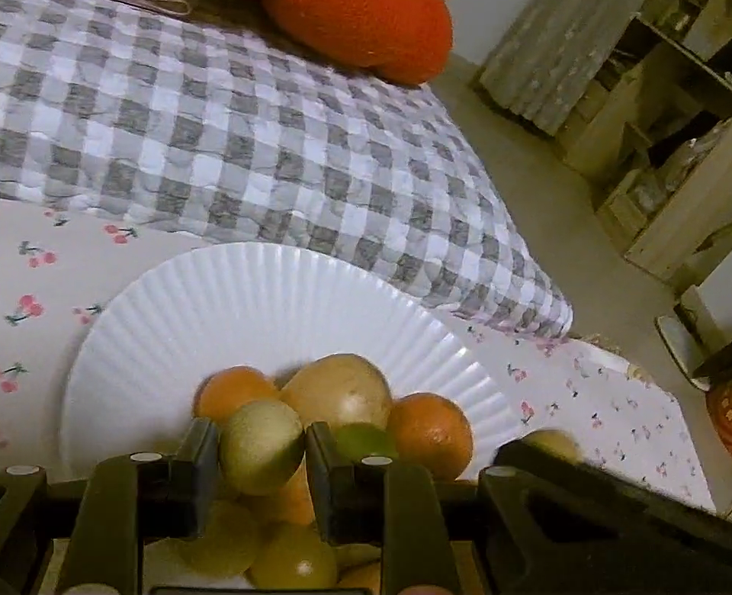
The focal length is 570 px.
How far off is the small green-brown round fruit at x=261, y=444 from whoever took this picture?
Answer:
5.7 inches
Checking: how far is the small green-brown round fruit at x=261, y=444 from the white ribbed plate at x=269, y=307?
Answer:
4.7 inches
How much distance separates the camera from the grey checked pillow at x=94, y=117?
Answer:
10.3 inches
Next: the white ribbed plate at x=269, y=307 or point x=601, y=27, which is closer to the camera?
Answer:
the white ribbed plate at x=269, y=307
